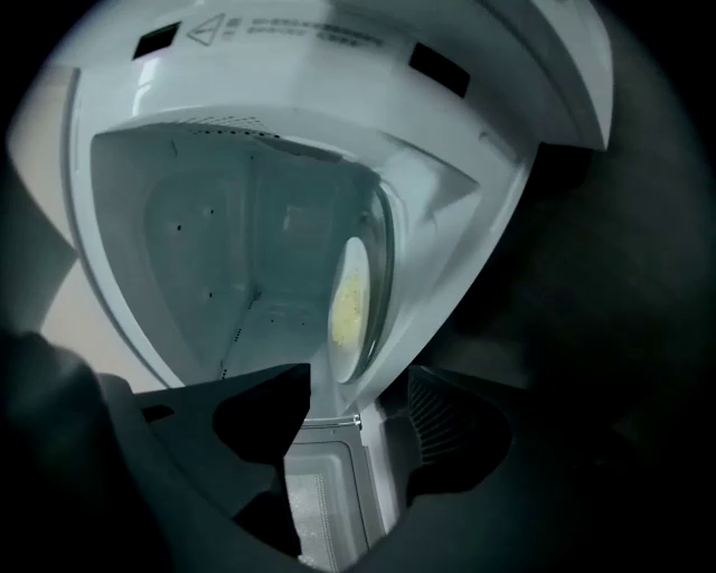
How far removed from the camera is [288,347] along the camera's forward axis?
27.6cm

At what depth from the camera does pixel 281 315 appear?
32.9 cm

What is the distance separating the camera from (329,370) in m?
0.261

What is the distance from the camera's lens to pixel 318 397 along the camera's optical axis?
8.72 inches

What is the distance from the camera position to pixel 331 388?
23.6 centimetres

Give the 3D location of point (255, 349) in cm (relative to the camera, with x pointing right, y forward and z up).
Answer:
(-16.9, 24.6, -10.6)

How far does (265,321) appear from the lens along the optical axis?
0.300 meters

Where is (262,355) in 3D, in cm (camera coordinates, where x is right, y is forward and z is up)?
(-15.5, 24.2, -11.4)

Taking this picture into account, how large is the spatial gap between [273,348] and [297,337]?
0.050 m

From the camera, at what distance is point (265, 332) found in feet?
0.921

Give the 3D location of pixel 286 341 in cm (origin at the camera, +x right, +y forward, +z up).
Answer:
(-12.8, 28.5, -10.2)

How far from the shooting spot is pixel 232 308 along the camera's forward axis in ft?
0.850

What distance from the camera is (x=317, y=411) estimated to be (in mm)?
204
